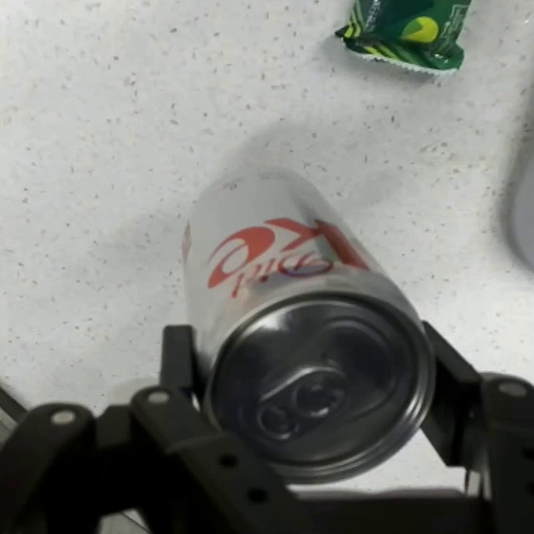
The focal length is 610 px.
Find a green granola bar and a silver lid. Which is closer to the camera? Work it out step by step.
Green granola bar: at (403, 31), depth ≈ 25.1 cm
Silver lid: at (322, 380), depth ≈ 14.6 cm
Comparison: 14.6 < 25.1
Answer: silver lid
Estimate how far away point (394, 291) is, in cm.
14.3
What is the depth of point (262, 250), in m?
0.158
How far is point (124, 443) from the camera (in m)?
0.117
